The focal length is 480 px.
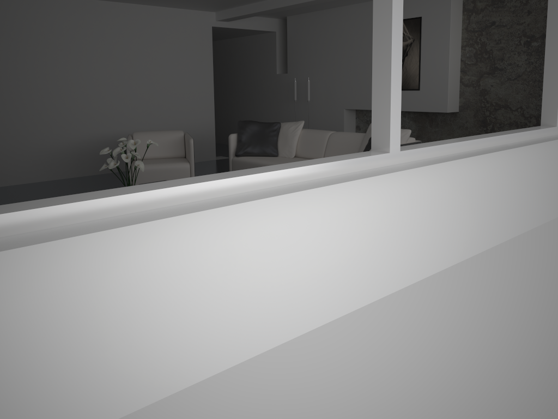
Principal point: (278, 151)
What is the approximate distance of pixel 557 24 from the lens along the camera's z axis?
3.40 m

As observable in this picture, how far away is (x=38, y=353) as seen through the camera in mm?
1615

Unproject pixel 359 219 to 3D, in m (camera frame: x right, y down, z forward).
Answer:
(0.44, 0.37, 2.63)

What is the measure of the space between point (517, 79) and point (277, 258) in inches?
194

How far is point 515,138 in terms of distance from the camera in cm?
306

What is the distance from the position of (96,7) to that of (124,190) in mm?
6132

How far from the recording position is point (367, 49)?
24.1ft

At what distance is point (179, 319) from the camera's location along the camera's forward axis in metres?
1.96

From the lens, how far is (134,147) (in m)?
4.20

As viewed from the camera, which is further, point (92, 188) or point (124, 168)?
point (124, 168)

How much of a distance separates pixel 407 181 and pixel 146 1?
544cm

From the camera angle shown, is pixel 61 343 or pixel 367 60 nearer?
pixel 61 343

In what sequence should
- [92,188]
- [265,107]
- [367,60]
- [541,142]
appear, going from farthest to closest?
1. [265,107]
2. [367,60]
3. [92,188]
4. [541,142]

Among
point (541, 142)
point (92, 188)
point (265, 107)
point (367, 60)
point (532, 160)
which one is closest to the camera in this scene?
point (541, 142)

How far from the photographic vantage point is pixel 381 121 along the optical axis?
2254 millimetres

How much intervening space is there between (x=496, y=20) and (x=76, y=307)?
19.8ft

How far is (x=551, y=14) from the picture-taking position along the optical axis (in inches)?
135

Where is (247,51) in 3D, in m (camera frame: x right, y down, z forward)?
(-0.63, -2.02, 9.68)

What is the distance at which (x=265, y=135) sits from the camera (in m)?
6.06

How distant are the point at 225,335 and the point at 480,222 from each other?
7.35ft

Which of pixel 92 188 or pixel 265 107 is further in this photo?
pixel 265 107

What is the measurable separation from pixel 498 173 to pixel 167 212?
9.75ft

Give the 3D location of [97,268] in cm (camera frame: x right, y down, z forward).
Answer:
(-65, 42, 172)
